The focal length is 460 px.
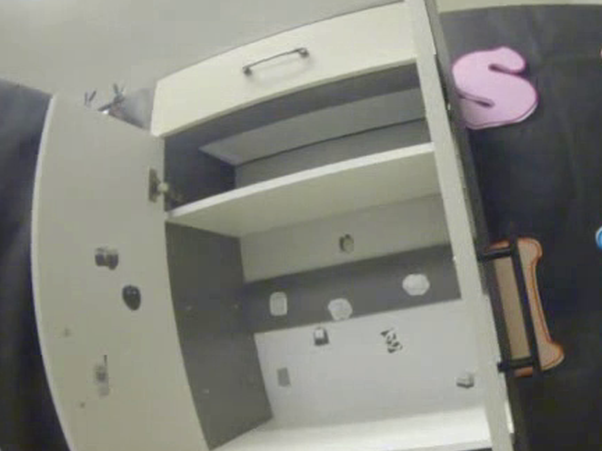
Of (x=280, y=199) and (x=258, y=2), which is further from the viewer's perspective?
(x=258, y=2)

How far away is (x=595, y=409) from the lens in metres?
0.72

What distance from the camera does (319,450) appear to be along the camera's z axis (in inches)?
25.02

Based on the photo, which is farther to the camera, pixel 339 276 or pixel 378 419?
pixel 339 276

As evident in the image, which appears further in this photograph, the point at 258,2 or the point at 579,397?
the point at 258,2

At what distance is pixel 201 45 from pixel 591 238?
7.544ft

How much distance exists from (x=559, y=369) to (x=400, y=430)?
1.287ft

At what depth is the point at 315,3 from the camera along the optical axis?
2105mm

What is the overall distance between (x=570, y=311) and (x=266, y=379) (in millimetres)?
668

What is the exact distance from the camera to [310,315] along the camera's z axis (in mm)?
891

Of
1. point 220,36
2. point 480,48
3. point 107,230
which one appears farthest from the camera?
point 220,36

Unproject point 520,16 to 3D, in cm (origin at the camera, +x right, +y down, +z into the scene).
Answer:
(47.5, -61.6, 90.8)

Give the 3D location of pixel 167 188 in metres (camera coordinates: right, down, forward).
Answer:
(-0.233, -0.075, 0.750)

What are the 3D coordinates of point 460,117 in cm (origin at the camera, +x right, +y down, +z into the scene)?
(21.4, -17.9, 59.1)

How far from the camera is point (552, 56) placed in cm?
85.6

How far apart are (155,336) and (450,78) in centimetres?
60.0

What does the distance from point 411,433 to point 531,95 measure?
817 millimetres

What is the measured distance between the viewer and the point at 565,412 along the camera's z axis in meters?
0.74

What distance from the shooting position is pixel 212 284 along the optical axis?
836 millimetres

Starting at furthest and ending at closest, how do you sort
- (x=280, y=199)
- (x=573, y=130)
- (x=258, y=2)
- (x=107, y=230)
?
(x=258, y=2)
(x=573, y=130)
(x=280, y=199)
(x=107, y=230)

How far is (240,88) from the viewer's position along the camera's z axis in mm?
721

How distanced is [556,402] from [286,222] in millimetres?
715

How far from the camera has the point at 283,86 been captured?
0.69 m
